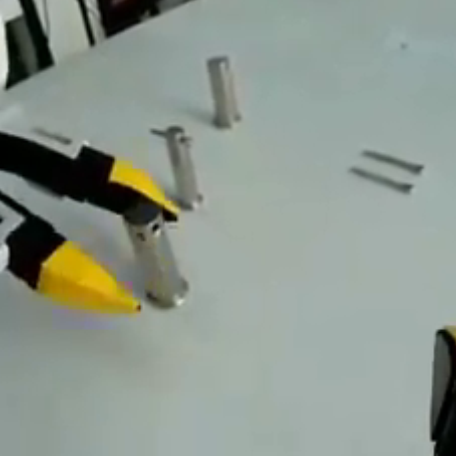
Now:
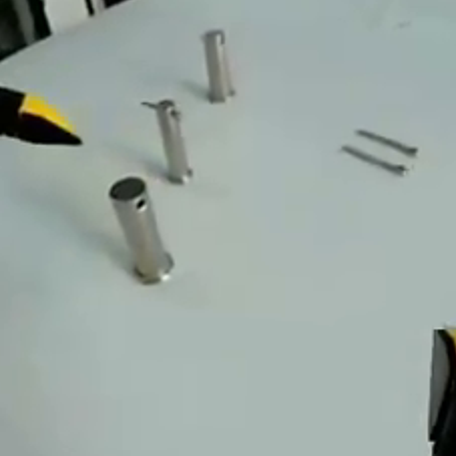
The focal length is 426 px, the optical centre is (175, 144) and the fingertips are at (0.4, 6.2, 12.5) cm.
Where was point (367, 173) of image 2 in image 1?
[374, 192]
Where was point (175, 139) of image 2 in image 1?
[185, 165]
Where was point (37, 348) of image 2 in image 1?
[51, 373]
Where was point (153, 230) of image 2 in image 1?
[168, 255]
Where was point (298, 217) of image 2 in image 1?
[308, 238]
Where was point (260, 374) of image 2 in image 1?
[276, 392]
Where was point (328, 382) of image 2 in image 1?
[340, 396]
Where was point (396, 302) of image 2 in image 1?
[404, 314]
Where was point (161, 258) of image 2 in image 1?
[177, 283]
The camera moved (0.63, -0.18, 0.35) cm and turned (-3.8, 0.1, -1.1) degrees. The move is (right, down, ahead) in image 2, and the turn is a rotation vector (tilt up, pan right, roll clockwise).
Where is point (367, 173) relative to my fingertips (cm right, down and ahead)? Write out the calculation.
In image 1: (374, 192)
Lens distortion: too large to triangulate
Estimated depth ≈ 28.0 cm
Right of the camera ≈ 13.6 cm
Down from the camera ≈ 2.0 cm
Offset = (right, down, depth) − fingertips = (13.6, 2.0, 28.0) − (0.4, 6.2, 12.5) = (13.2, -4.2, 15.5) cm
Between the fingers? no
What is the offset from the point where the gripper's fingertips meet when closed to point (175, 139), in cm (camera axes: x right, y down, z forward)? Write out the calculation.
In image 1: (185, 165)
Lens distortion: small
Corrected for the turn = (185, 165) rotated by (3.8, -0.1, 1.1) degrees = (184, 137)
Shift in x = 184 − 175 = 9 px, too small to triangulate
Estimated depth ≈ 29.0 cm
Right of the camera = (x − centre x) × depth / focal length = (175 − 175) × 29.0 / 426 = 0.0 cm
Down from the camera = (y − centre y) × depth / focal length = (139 − 144) × 29.0 / 426 = -0.3 cm
Offset = (right, down, depth) − fingertips = (0.0, -0.3, 29.0) − (0.4, 6.2, 12.5) = (-0.4, -6.5, 16.5) cm
Between the fingers? no
